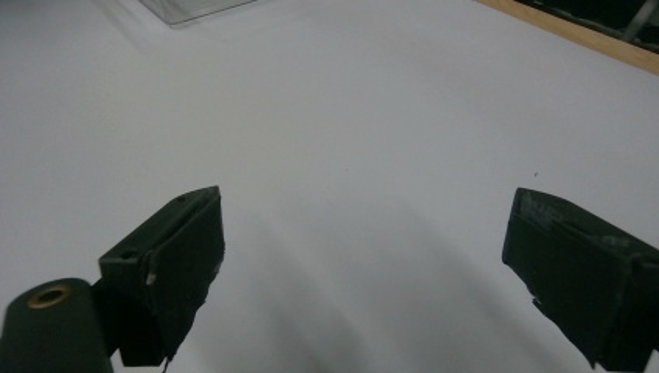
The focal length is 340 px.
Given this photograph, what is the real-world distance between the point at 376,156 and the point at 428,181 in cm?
3.6

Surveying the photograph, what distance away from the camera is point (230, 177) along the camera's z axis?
0.21 meters

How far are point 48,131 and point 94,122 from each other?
2.7 cm

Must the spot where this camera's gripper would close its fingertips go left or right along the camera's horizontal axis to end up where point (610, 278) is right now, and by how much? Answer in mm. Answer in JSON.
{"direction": "right", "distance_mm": 44}

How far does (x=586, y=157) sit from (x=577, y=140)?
0.054 ft

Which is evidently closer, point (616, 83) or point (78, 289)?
point (78, 289)

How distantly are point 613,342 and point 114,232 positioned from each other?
0.671 ft

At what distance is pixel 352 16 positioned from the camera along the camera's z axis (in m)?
0.35

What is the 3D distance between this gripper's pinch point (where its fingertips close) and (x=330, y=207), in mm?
83

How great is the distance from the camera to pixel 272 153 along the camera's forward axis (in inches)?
8.66

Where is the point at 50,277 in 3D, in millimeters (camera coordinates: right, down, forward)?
(-135, 44, 163)

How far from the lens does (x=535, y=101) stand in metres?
0.26

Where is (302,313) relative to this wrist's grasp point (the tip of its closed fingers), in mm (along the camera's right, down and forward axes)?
(-21, 52, 44)

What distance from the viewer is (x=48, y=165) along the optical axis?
0.679 feet

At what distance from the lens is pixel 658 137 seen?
241 mm

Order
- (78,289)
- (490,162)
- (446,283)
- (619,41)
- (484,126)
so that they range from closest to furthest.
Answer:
(78,289)
(446,283)
(490,162)
(484,126)
(619,41)

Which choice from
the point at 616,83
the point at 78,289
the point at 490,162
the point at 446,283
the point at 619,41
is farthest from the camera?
the point at 619,41

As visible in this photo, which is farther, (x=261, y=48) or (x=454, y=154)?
(x=261, y=48)

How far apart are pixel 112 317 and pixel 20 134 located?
0.24 m

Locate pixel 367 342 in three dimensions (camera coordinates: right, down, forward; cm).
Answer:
(1.7, 7.0, 14.9)

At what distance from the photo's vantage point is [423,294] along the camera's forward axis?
164 millimetres

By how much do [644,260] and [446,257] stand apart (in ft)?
0.39

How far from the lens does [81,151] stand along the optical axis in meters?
0.21

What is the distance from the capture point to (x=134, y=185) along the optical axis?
199 millimetres

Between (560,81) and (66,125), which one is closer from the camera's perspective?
(66,125)

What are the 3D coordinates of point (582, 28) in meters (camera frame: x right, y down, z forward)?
(0.292, -0.182, 0.387)

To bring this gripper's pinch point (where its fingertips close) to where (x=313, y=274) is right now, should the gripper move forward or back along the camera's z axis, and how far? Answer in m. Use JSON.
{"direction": "forward", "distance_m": 0.056}
